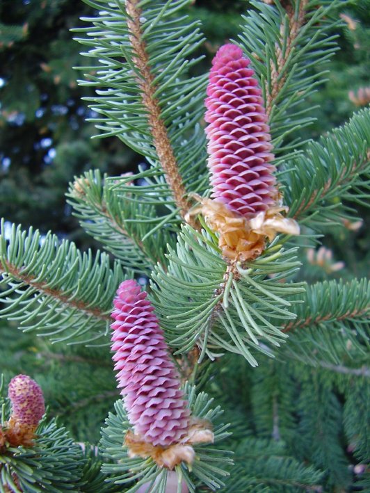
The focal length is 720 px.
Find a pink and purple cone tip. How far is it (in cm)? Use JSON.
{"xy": [146, 369], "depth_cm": 18.7}
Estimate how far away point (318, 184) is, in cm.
23.5
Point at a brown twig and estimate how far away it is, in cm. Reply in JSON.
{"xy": [323, 319], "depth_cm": 24.8}
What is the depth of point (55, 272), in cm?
22.4
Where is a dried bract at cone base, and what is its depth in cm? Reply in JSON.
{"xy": [244, 229], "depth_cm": 17.8}
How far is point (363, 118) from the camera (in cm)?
23.1
